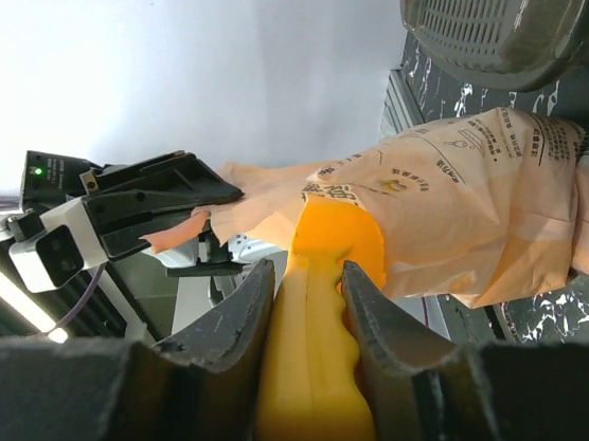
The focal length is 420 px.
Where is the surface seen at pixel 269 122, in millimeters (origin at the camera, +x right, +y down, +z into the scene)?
(-50, -203, 856)

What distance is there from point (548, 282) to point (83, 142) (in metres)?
0.878

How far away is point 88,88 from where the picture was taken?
2.532 ft

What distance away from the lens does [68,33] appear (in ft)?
2.260

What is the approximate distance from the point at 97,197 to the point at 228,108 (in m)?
0.546

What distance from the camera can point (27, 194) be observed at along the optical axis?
0.380m

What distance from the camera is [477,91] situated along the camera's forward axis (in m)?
0.449

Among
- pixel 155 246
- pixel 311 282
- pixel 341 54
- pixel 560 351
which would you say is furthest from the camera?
pixel 341 54

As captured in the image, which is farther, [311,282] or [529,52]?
[529,52]

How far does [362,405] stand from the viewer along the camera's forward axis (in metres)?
0.072

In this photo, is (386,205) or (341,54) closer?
(386,205)

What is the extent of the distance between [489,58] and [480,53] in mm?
14

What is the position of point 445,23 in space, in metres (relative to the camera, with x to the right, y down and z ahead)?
(0.123, -0.160, 0.327)

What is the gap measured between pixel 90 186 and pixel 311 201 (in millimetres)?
238

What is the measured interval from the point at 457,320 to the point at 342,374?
1.716ft

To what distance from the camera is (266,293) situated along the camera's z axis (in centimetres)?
10.8

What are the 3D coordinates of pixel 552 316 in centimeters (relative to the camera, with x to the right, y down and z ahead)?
(22.4, 8.4, 34.7)

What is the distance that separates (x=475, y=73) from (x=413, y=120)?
382mm

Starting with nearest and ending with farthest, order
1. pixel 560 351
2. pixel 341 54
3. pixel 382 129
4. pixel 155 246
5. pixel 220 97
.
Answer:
pixel 560 351, pixel 155 246, pixel 341 54, pixel 220 97, pixel 382 129

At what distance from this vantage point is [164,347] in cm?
7.3

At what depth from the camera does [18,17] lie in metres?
0.665

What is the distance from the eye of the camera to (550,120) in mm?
266

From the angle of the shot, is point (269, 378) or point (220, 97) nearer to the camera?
point (269, 378)
